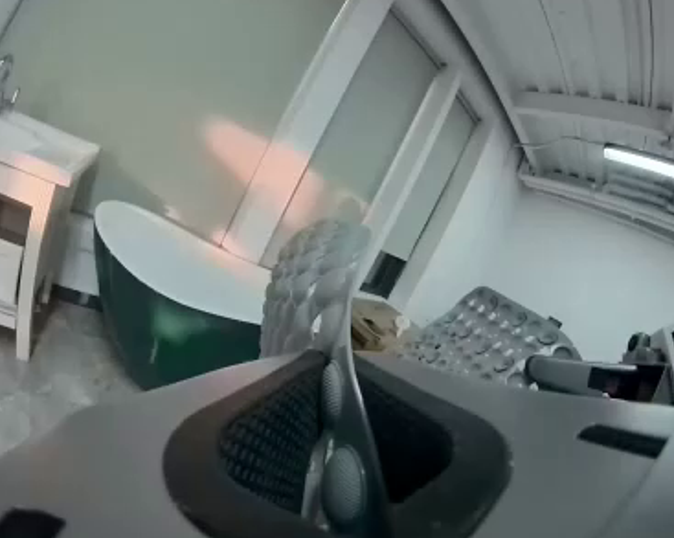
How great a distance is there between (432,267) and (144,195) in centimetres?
254.0

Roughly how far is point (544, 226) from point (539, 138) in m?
1.160

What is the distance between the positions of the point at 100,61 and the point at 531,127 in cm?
380.3

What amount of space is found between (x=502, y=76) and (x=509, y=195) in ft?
5.701

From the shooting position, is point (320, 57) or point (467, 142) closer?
point (320, 57)

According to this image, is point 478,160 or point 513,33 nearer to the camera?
point 513,33

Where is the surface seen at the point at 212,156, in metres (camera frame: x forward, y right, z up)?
(1.350, -0.693, 0.600)

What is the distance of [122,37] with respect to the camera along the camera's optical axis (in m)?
0.795

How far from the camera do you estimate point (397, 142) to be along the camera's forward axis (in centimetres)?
204.1

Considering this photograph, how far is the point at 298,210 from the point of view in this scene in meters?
1.849

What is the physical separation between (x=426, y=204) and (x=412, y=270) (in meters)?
0.684

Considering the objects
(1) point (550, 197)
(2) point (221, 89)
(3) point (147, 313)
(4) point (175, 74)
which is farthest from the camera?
(1) point (550, 197)

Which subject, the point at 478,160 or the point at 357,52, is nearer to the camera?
the point at 357,52

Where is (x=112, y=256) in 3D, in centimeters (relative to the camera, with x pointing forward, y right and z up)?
(66.7, -64.2, 1.1)

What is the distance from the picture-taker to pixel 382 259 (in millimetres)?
2734

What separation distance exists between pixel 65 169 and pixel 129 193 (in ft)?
2.192

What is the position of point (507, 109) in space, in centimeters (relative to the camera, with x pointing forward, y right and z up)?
(222.8, 174.5, 151.4)

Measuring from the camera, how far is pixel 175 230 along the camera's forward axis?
48.95 inches

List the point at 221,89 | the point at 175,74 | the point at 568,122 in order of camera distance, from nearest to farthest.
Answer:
the point at 175,74, the point at 221,89, the point at 568,122

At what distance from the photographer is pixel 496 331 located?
322mm

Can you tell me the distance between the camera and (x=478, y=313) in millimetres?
361

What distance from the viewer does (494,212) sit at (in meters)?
3.164

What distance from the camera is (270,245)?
1.852m
